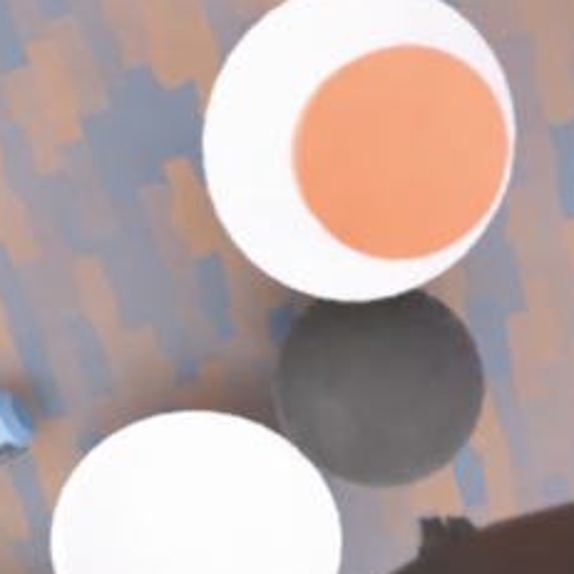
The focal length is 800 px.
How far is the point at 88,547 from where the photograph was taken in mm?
237

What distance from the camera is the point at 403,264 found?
0.14 m

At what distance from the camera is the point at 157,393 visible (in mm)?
245

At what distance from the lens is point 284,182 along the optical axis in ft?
0.43

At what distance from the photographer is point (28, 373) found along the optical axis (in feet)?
0.79
